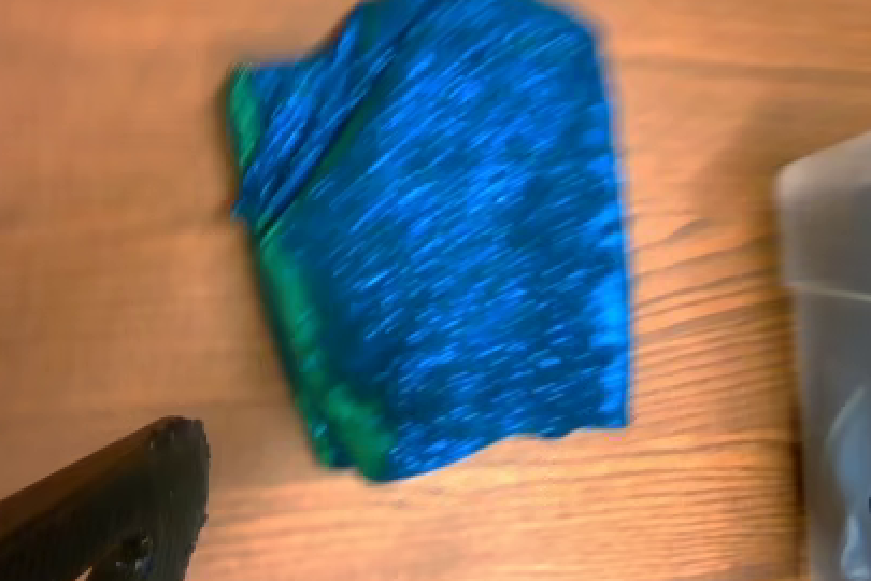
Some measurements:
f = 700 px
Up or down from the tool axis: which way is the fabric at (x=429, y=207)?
Down.
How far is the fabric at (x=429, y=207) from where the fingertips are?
About 189 mm.
